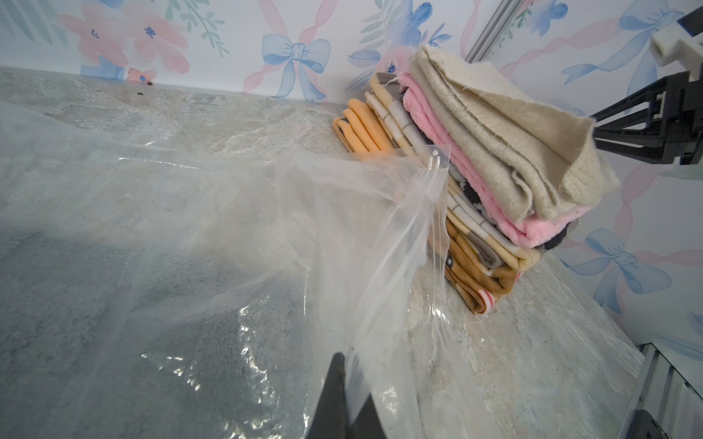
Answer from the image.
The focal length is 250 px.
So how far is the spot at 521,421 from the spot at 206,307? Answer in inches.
Close to 15.3 inches.

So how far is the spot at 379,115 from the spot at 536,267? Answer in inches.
Close to 17.1 inches.

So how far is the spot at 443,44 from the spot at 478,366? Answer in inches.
Close to 27.3 inches.

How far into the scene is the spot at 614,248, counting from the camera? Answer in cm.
52.8 centimeters.

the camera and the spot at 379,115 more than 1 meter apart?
no

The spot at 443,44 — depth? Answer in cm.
63.8 centimeters.

